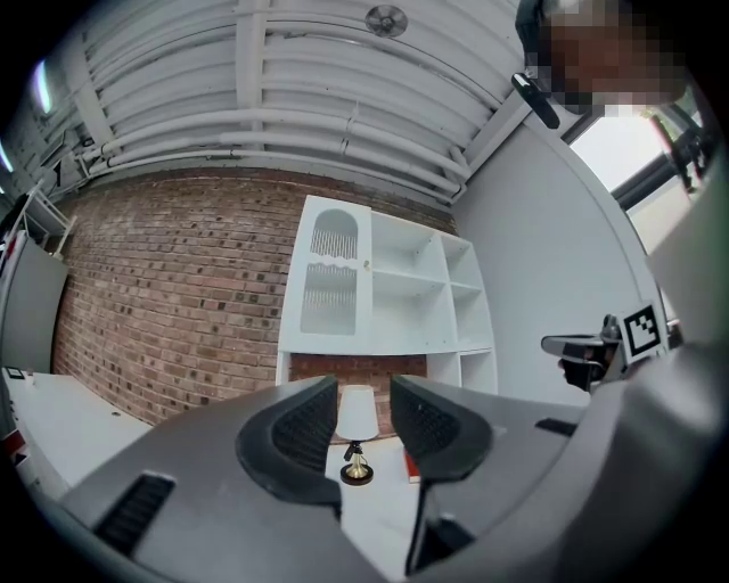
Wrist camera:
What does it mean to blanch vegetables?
Boil them briefly, then cool quickly

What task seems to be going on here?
Reaching for a table lamp

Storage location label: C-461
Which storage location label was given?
The storage location label is C-461.

Which one is more distant from the lens: the spot at pixel (309,251) or the spot at pixel (478,208)?
The spot at pixel (478,208).

Where along the depth axis is the lamp located at (358,416), counting from the camera?
516 millimeters.

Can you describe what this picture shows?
A fisheye view past dark gripper fingers shows a small lamp on a white surface below a white cabinet, with a brick wall behind and a white ceiling with pipes above.

